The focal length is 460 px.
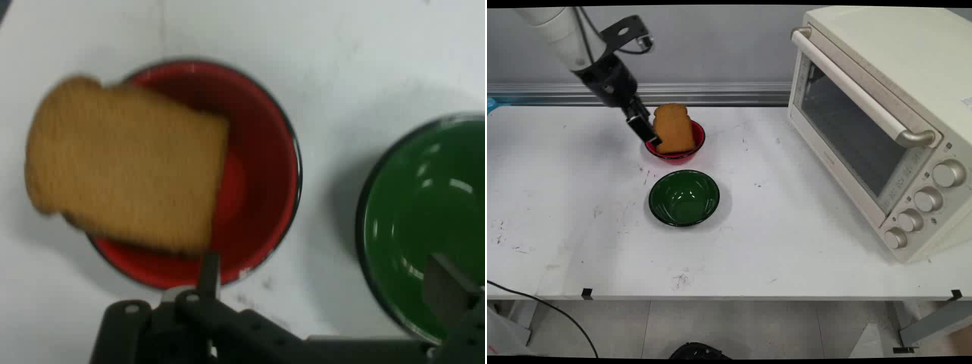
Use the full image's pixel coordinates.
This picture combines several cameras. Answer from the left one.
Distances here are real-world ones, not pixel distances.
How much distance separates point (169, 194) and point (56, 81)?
0.496ft

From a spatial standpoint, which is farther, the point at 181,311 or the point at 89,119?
the point at 89,119

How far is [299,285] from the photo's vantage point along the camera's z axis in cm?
34.8

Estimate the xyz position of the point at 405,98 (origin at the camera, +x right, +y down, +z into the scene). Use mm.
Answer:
(125, -64, 354)

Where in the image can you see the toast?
(125, 170)

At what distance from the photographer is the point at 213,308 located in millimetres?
121

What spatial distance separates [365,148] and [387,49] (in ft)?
0.26

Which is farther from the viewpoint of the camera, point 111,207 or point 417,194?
point 417,194

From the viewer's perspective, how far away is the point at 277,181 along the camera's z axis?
31.8 cm

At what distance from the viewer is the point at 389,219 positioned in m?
0.34

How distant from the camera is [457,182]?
342 millimetres

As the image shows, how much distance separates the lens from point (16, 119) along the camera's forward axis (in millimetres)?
368

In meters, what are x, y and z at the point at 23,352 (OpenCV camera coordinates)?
(-0.169, 0.132, 0.356)

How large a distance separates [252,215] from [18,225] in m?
0.18

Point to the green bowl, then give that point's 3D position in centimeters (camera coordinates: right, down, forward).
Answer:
(424,221), at (13.5, 2.9, 34.3)

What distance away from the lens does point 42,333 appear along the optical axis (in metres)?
0.36

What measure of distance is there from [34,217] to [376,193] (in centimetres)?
25.9

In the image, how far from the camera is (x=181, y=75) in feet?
1.00

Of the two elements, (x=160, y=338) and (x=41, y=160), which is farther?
(x=41, y=160)
